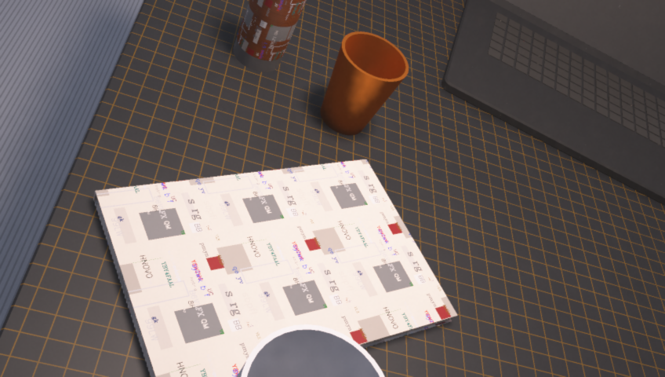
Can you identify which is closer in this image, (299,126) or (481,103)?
(299,126)

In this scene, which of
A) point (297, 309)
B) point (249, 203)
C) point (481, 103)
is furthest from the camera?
point (481, 103)

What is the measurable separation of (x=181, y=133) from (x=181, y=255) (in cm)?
13.1

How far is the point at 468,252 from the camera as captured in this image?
612mm

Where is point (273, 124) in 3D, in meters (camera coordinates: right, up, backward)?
(-0.054, 0.058, -0.623)

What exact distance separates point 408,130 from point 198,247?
0.283m

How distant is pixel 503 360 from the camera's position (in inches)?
21.56

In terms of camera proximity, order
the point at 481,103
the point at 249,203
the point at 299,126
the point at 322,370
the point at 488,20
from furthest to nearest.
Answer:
the point at 488,20
the point at 481,103
the point at 299,126
the point at 249,203
the point at 322,370

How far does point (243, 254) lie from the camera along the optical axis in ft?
1.658

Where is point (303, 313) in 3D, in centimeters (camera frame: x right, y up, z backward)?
(-2.1, -9.0, -49.2)

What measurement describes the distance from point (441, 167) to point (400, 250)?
0.456ft

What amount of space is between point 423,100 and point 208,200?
0.305m

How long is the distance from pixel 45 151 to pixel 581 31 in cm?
99.2

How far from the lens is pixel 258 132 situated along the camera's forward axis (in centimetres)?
61.0

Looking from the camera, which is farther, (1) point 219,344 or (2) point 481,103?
(2) point 481,103

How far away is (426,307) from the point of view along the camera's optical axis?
539 mm

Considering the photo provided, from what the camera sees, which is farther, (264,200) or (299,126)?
(299,126)

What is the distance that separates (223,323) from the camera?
18.23 inches

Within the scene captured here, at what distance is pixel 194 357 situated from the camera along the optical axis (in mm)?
440

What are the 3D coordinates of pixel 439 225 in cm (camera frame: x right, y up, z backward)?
(9.7, -3.4, -62.0)

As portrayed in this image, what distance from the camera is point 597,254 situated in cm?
67.9

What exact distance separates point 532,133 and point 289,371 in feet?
1.528

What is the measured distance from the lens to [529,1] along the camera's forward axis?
0.920 m
